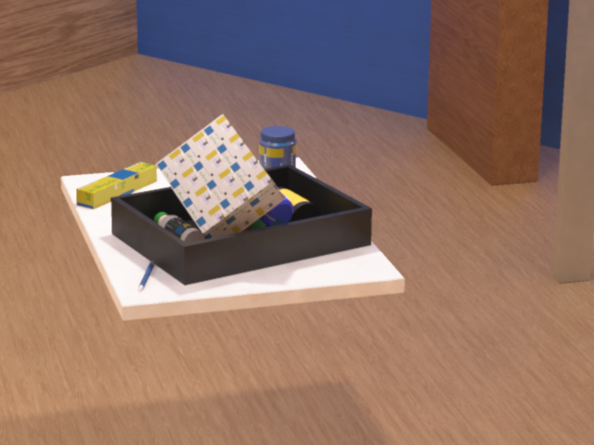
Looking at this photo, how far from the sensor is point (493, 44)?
5664 millimetres

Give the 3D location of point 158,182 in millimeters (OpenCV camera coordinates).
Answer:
(-289, -84, 3799)

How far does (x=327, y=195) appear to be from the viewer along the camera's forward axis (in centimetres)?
355.3

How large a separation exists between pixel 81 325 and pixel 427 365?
912 mm

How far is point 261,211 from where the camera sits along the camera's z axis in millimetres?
3349

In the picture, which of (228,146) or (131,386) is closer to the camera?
(228,146)

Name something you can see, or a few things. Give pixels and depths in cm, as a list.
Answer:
- box (116, 185): 368.5 cm

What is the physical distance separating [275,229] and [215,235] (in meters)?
0.109

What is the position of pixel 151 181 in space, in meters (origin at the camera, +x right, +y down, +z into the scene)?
(-0.301, -0.086, 3.784)

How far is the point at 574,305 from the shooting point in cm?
489.1

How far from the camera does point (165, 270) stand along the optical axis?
3331 mm

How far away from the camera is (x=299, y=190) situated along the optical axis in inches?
143.46

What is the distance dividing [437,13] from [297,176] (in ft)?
8.563

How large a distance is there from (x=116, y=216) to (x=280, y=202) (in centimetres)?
32.7

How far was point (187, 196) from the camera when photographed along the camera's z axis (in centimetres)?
336.2

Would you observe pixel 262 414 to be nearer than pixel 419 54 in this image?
Yes

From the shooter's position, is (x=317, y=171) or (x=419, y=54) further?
(x=419, y=54)

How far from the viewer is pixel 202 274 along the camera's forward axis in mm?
3287
